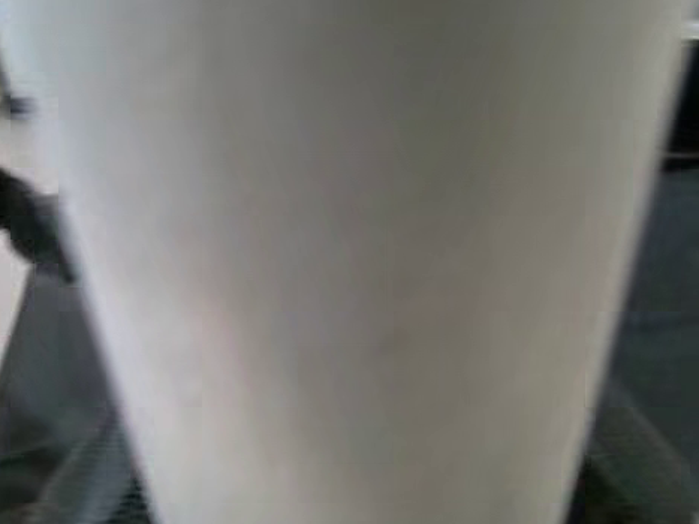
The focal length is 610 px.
3 inches: is the spot at (x=237, y=29) farther than that from the camera? Answer yes or no. no
Where along the depth axis is the spot at (x=620, y=163), counting from the camera? Spell it out. two inches
I'm trying to tell which is farther from the camera, the spot at (x=671, y=458) or the spot at (x=639, y=47). the spot at (x=671, y=458)
Taking depth into account, what's the distance between the spot at (x=237, y=29) and the spot at (x=639, y=47)? Spell it out. one inch
